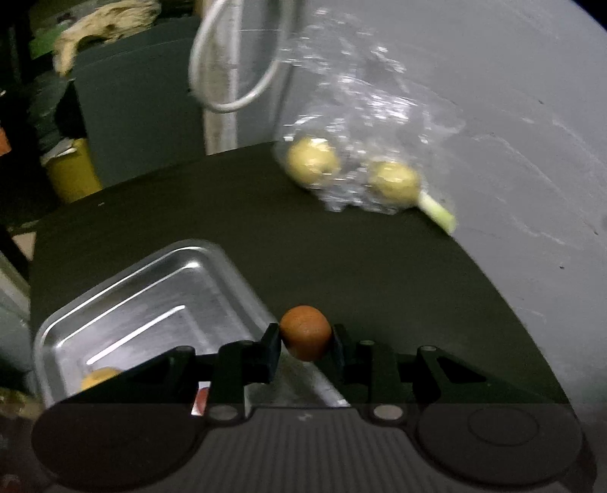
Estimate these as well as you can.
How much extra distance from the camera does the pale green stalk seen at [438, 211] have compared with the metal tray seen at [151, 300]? 9.5 centimeters
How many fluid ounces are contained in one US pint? One US pint contains 16 US fluid ounces.
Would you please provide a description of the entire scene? A black gripper holds a small, round, orange-brown object above a dark surface, with a metal tray beneath it. A clear plastic bag with round yellow items and a pale green stalk-like object lie near a grey wall. A white looped cable or hose hangs in the background, beside a dark grey container and a yellow one.
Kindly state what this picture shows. The picture shows a black gripper grasping a small, round, orange-brown object over a metal tray, with a clear plastic bag of yellow items behind it.
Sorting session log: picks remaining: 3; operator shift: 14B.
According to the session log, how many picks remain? There are 3 picks remaining.
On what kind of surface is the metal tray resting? The tray is resting on a dark, flat tabletop.
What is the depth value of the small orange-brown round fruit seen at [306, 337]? 13.4 centimeters
